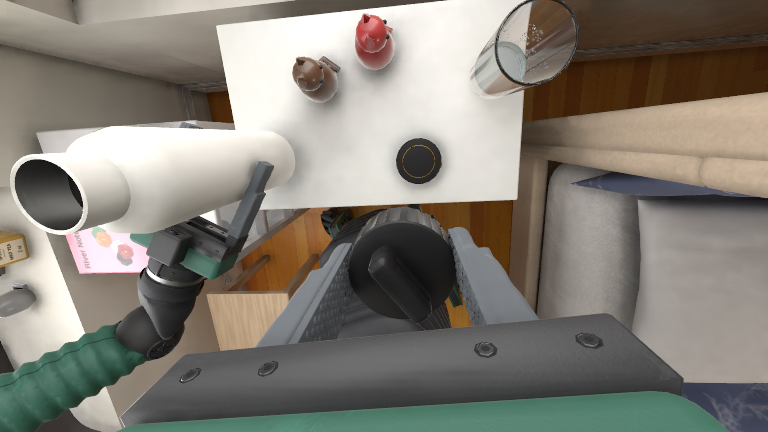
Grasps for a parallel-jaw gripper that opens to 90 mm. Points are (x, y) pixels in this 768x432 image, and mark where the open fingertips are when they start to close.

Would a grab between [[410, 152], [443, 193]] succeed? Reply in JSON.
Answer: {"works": false, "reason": "finger_hits_object"}

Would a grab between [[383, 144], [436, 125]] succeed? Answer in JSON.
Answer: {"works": false, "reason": "slips"}

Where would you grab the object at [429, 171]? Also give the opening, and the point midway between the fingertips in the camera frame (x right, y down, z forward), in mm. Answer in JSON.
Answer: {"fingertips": [[393, 170], [444, 151]], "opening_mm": 90, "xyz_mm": [58, -92, 482]}

